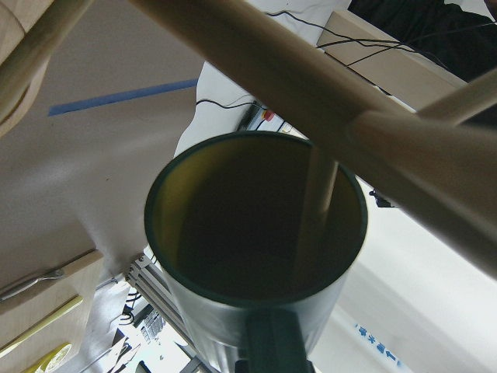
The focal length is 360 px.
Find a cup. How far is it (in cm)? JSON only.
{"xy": [223, 207], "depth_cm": 17.0}
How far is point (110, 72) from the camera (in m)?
0.334
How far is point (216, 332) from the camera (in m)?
0.117
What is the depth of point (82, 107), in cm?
33.7
